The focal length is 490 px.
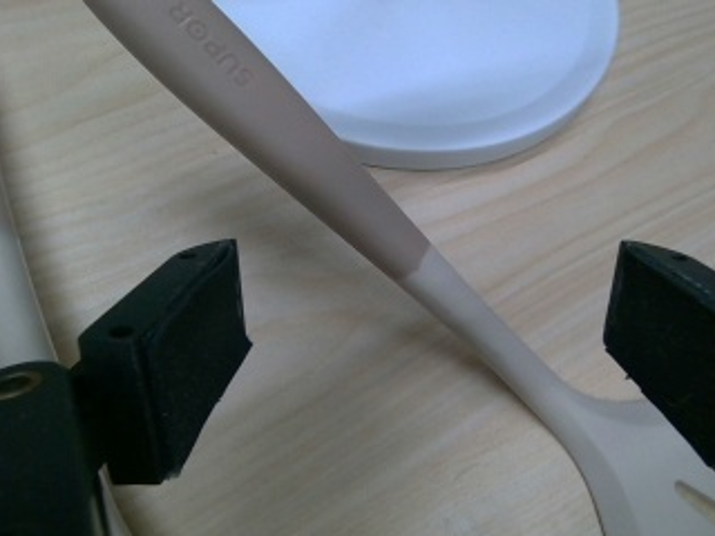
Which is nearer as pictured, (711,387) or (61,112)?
(711,387)

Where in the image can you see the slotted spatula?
(392, 240)

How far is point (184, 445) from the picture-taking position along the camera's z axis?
0.08 meters

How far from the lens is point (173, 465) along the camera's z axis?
76 mm

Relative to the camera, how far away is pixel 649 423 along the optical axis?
15.4 centimetres

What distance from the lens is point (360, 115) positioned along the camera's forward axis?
0.591 feet

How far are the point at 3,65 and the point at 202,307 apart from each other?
16.0cm

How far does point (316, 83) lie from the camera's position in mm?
183

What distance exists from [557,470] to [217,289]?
0.406 feet

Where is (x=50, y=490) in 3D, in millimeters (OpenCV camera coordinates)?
(-31, 23, 52)

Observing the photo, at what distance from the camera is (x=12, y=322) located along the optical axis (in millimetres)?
134

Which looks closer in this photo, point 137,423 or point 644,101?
point 137,423

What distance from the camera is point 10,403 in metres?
0.07

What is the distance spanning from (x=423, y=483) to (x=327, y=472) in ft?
0.10

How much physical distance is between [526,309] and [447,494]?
0.223ft

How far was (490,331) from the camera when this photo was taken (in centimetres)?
14.6

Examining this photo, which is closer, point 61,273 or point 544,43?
point 61,273

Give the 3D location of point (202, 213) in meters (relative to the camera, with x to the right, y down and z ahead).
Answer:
(-0.053, -0.019, 0.170)
